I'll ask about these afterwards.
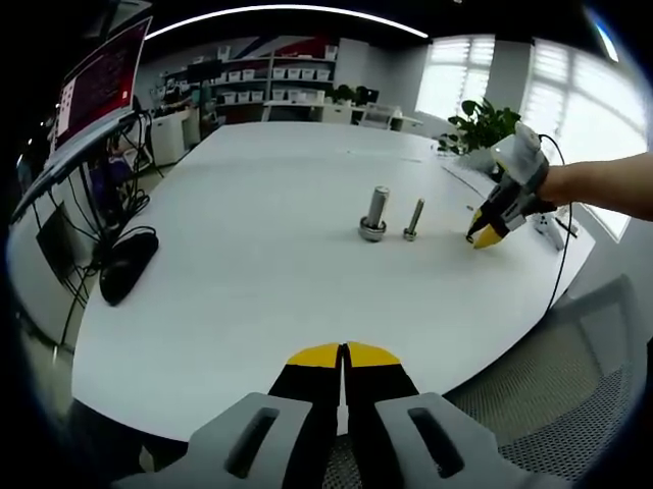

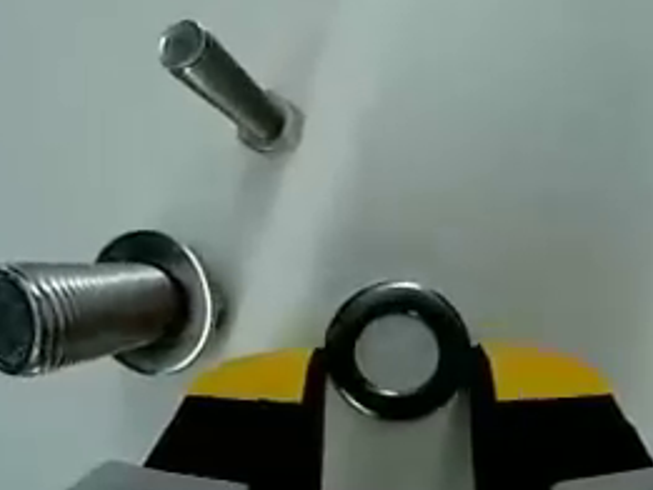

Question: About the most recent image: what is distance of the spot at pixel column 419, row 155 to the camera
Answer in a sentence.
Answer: I'd say 13.5 centimetres.

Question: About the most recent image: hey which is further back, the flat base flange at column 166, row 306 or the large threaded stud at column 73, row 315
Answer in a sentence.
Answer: The flat base flange is deeper.

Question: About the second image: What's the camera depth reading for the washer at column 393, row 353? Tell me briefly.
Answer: Around 13.6 centimetres.

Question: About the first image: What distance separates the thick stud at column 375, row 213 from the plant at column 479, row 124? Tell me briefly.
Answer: Just about 91.4 centimetres.

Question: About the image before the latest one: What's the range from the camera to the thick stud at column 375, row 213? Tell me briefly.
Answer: Roughly 26.1 centimetres.

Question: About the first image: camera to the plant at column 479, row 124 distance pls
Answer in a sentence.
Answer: The camera is 71.5 centimetres from the plant at column 479, row 124.

